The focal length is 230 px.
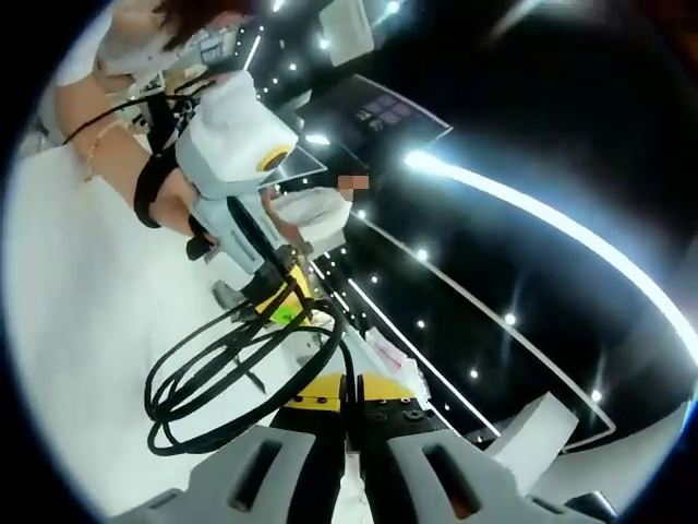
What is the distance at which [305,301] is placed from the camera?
0.183 meters

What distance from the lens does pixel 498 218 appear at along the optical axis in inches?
86.16

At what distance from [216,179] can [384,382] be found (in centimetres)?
14.7

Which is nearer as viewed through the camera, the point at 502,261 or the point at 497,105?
the point at 497,105

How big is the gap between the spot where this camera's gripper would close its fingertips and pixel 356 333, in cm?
70.7

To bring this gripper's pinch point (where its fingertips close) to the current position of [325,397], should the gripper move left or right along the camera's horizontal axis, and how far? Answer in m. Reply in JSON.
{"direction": "left", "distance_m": 0.025}

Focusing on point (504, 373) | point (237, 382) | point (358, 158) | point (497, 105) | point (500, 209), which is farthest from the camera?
point (504, 373)

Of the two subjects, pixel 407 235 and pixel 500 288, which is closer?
pixel 500 288

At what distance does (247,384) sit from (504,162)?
7.753ft

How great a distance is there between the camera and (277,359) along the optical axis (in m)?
0.649

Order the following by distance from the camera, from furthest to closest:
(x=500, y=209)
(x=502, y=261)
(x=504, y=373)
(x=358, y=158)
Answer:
(x=504, y=373), (x=502, y=261), (x=500, y=209), (x=358, y=158)

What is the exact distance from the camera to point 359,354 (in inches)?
29.54

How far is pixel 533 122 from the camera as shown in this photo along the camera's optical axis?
123.6cm

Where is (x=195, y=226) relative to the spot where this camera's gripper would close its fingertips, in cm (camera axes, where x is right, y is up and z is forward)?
(-13.0, 8.2, 0.7)

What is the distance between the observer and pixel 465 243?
2816mm

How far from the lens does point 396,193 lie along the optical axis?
3.616 metres

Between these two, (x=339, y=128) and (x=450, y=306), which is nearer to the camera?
(x=339, y=128)

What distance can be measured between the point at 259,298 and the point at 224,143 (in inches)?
4.33

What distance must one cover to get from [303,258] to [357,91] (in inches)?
31.81

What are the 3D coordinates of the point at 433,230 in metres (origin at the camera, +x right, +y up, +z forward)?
(1.083, 0.472, 3.251)

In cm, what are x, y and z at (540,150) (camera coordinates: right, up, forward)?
(152.9, 95.6, 132.5)

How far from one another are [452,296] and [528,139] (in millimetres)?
2669

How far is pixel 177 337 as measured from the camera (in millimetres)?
209

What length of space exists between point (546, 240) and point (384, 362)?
2.098m

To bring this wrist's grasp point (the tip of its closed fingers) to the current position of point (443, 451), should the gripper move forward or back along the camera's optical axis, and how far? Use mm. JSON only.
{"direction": "back", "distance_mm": 82}

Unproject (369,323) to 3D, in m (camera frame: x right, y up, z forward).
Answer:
(0.233, -1.496, 5.558)

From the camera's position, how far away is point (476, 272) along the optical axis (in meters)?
2.830
